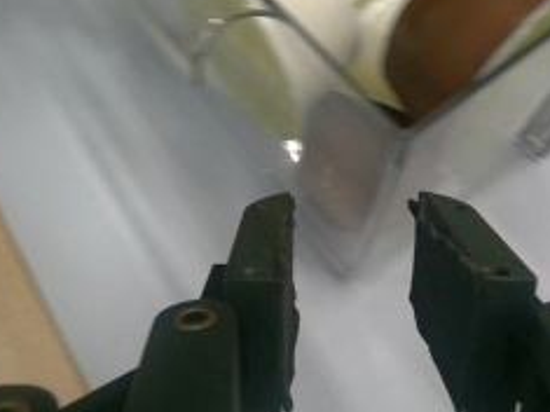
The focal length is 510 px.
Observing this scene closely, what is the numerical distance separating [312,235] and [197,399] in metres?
0.128

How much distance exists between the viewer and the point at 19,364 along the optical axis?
19.0 cm

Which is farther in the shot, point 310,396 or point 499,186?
point 499,186

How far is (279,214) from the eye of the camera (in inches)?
3.72

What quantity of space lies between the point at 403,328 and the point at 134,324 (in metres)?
0.091

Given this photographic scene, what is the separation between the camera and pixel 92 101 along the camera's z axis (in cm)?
21.7

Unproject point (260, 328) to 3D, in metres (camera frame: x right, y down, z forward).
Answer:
(-0.002, 0.017, 0.072)

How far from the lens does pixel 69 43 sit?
0.760 ft

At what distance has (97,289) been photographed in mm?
181

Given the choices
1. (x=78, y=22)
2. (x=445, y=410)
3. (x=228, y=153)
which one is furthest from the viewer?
(x=78, y=22)

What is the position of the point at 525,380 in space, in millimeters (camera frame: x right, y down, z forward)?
(35, 24, 68)

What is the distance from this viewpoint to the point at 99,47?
0.230 meters

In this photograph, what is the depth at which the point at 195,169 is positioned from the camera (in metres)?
0.200

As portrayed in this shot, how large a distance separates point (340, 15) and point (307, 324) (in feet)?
0.327

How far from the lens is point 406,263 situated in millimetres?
179

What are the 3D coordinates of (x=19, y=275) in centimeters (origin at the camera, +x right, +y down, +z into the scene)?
(-9.9, 2.7, 20.6)

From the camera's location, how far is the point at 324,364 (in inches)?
6.54

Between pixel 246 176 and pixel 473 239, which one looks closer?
pixel 473 239

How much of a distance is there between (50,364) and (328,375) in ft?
0.332

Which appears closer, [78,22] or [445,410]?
[445,410]

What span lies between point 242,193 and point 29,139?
9.0cm

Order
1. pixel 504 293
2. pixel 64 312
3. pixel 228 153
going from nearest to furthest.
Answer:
pixel 504 293, pixel 64 312, pixel 228 153

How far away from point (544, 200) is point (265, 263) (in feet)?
0.498
